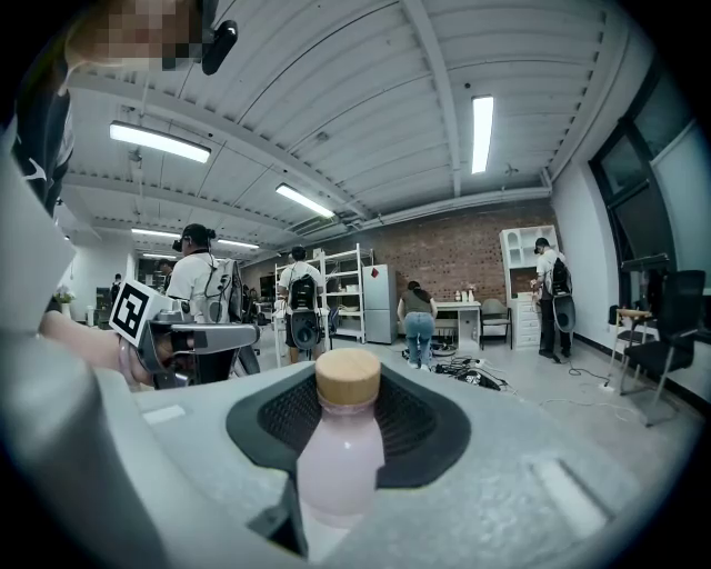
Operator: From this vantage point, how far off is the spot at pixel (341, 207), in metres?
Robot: Around 3.451 metres.
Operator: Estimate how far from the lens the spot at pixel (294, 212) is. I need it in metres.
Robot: That's 3.581 metres.
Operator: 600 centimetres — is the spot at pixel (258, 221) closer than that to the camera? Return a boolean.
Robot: true
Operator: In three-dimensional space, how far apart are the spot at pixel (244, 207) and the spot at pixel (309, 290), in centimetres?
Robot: Roughly 270.3 centimetres in a straight line.
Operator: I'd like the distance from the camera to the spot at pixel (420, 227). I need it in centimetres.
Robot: 326.6 centimetres.
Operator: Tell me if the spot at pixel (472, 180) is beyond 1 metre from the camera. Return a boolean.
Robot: true
